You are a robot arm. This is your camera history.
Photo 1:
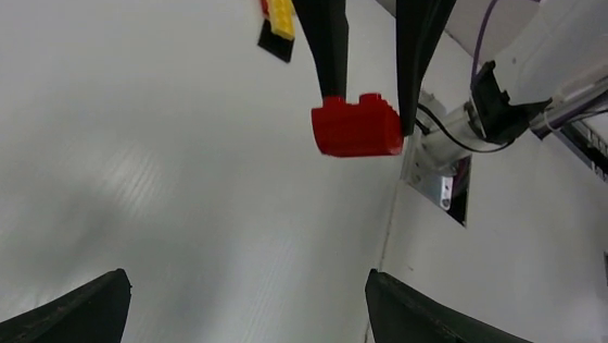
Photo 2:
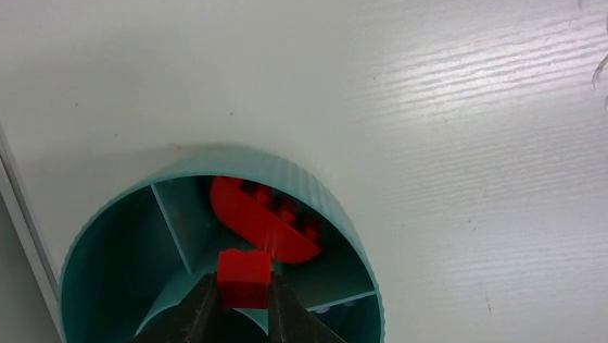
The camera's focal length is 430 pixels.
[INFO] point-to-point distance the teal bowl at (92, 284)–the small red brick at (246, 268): 11.9 cm
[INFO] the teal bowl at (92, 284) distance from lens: 22.0 cm
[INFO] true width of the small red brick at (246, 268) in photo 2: 1.7 cm
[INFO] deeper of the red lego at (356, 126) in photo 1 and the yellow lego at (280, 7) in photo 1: the yellow lego
